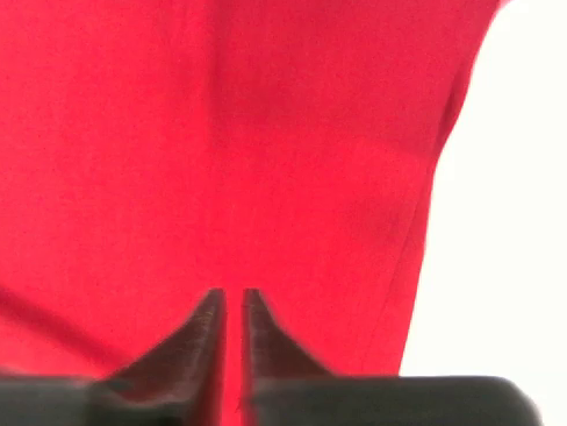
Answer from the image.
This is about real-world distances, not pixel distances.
distance from the point at <260, 147> to the point at <560, 160> is roughly 5.1 in
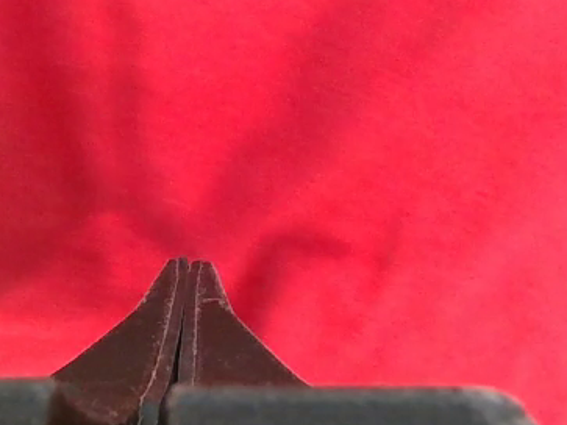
distance from the point at <57, 108> to the point at <230, 207> is roughly 2.1 in
